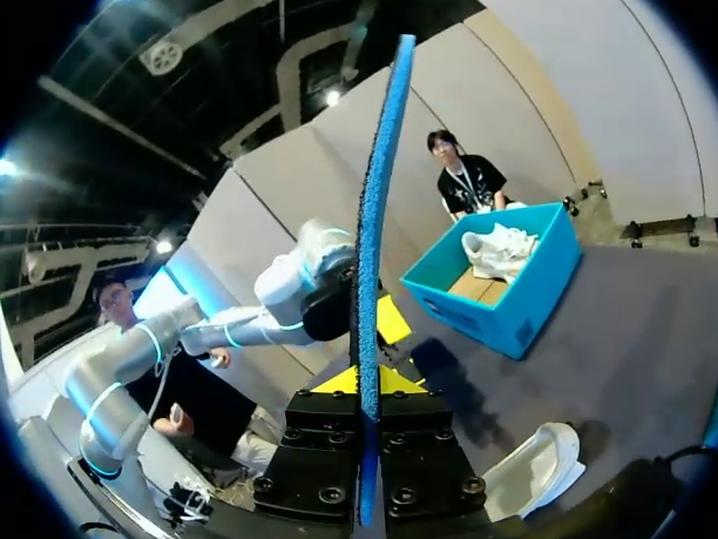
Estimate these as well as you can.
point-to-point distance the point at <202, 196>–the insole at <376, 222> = 617.0cm.
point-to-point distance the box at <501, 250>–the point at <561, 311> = 20.3cm.
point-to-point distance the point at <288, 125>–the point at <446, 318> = 537.4cm.
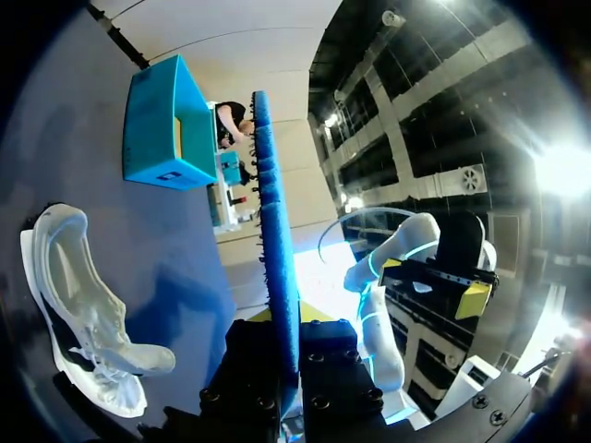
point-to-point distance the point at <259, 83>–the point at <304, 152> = 114.2cm.
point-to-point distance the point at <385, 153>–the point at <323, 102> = 295.0cm.
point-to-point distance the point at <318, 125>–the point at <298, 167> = 450.1cm.
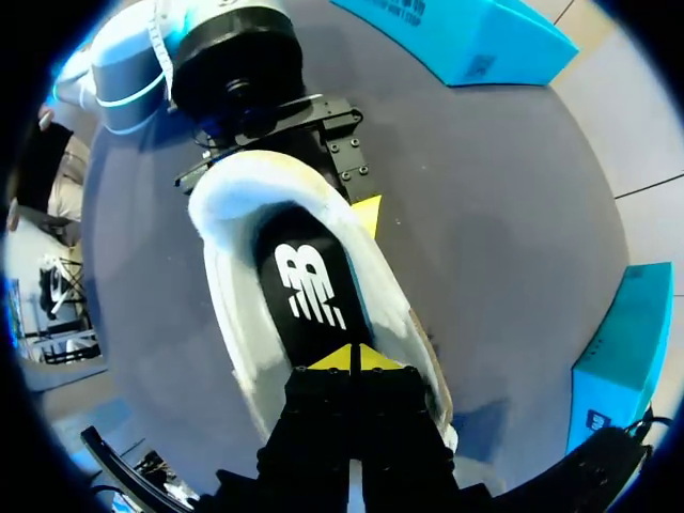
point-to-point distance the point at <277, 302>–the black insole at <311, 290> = 2.3cm.
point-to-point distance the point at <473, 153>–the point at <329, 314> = 20.7cm.
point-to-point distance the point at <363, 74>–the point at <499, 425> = 43.9cm.
